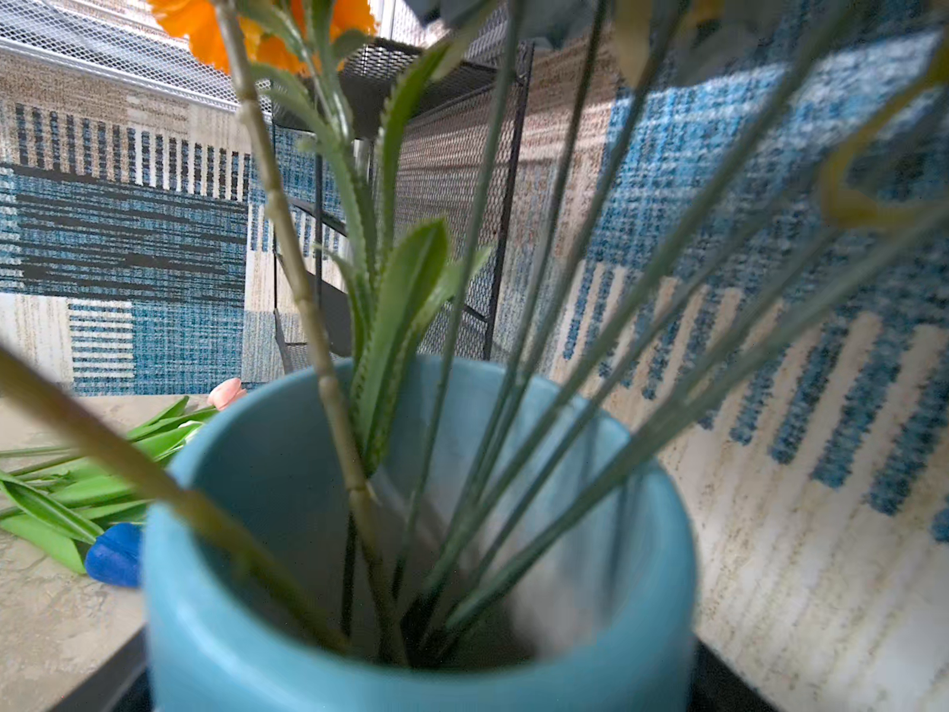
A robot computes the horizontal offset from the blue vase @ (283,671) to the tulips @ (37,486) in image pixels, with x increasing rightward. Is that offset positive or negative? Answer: Negative.
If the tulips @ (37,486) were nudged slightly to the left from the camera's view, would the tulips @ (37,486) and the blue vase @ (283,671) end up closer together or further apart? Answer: Further apart.
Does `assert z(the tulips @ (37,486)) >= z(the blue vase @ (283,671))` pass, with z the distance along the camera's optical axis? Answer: Yes.
